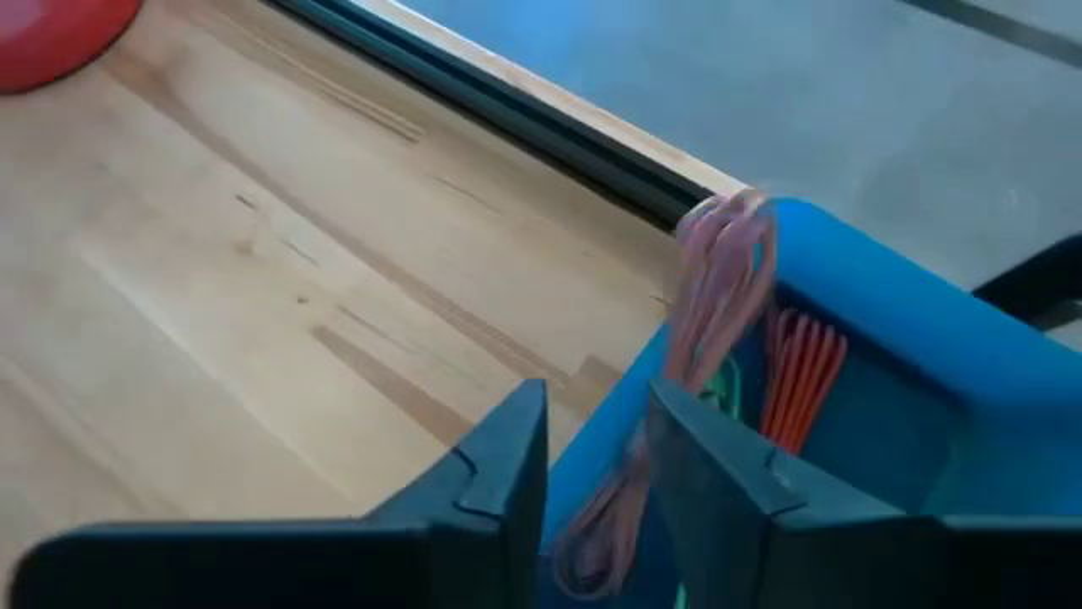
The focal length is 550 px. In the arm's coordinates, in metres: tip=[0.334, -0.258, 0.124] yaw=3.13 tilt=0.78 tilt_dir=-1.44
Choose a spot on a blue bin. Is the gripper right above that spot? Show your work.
Blue bin: at (949, 428)
Going straight down, the gripper lands at: (617, 460)
Gap right in the image ≈ 0.132 m
Gap up in the image ≈ 0.016 m
Image right, in the arm's axes = (cos(yaw), sin(yaw)) = (cos(3.13), sin(3.13)) = (-1.000, 0.012)
Image up, in the arm's axes = (-sin(yaw), cos(yaw)) = (-0.012, -1.000)
Move = gap right × image right + gap up × image up = 0.132 × (-1.000, 0.012) + 0.016 × (-0.012, -1.000) = (-0.132, -0.014) m
New position = tip + move = (0.334, -0.258) + (-0.132, -0.014) = (0.202, -0.272) m
Distance to move = √((-0.132)² + (-0.014)²) = 0.133 m
Lined up (within 0.02 m)? 0.133 ≥ 0.02, so no
